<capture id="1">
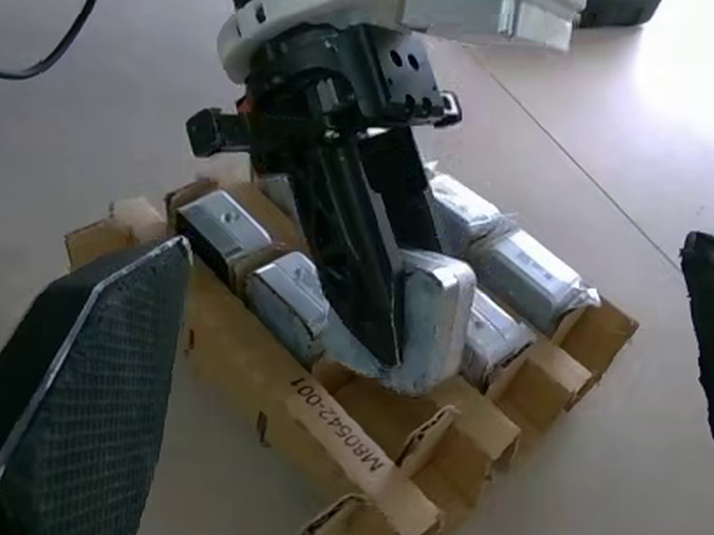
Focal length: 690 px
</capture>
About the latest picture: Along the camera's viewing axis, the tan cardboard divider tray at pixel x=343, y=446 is 0.239 m out.
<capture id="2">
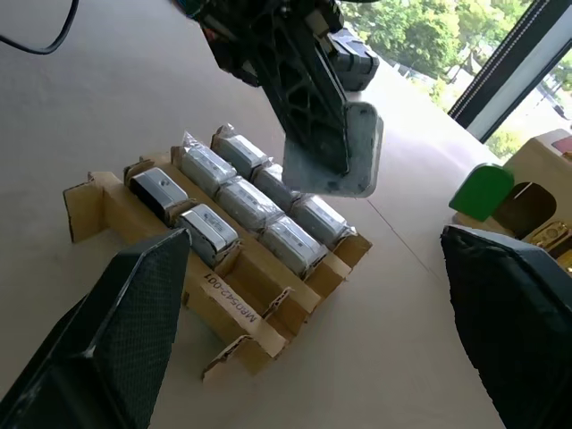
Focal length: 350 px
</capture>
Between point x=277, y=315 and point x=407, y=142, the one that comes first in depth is point x=277, y=315.
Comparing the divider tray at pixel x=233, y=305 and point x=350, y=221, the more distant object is point x=350, y=221.
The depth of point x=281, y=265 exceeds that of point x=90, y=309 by 0.195 m.
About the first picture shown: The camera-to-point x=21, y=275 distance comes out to 0.308 m.
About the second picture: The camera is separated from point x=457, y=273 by 0.092 m.
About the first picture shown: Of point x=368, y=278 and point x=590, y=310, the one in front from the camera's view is point x=368, y=278.
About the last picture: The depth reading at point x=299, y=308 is 0.249 m.
